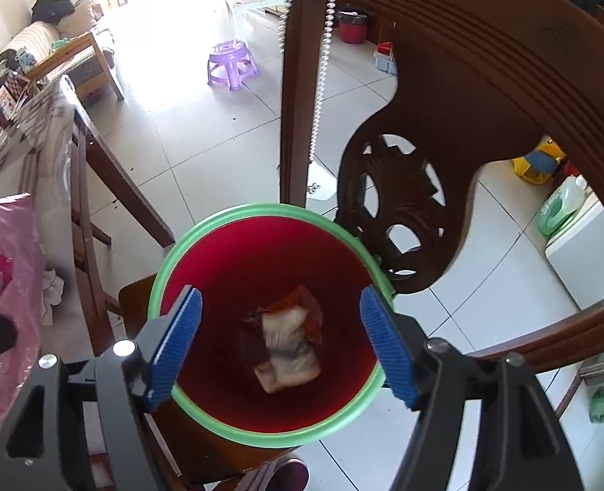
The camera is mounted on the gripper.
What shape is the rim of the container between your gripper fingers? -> The rim is round, like a circle.
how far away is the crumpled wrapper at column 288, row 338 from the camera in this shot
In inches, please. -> 13.9 inches.
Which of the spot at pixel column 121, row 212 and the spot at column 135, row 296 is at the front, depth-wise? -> The spot at column 135, row 296.
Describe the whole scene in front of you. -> I'm looking down into a red container with a green rim, which has some crumpled litter at the bottom and rests on a dark wooden chair. A cloth-covered table is on the left, and the floor is covered in pale tiles. A small stool, wooden-framed seating and various household items are further back.
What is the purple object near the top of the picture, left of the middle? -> It is a small purple stool standing on the floor.
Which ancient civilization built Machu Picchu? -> The Inca
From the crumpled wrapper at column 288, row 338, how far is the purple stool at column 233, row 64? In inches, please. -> 60.6 inches.
